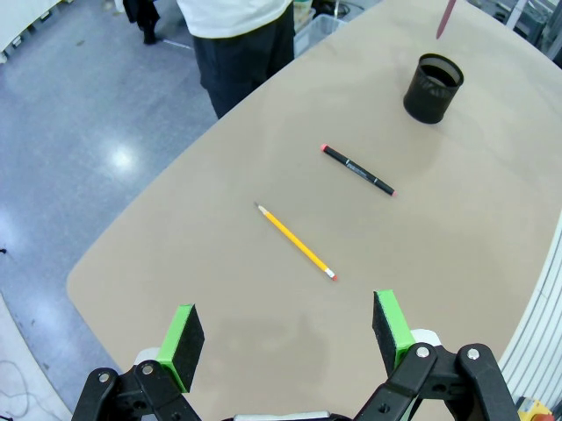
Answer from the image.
What's the distance to the surface at (529, 292) from the camera position? -> Approximately 0.40 m.
Determine whether the surface at (527, 66) is positioned at a distance of less than 0.35 m from the camera. True or false? -> false
From the camera's point of view, is the surface at (110, 203) more than 0.78 m away? True or false? -> true
Estimate depth: the surface at (75, 214). -> Roughly 1.52 m from the viewpoint.
Where along the depth axis is the surface at (152, 59), counting from the camera? -> I'd estimate 1.90 m.
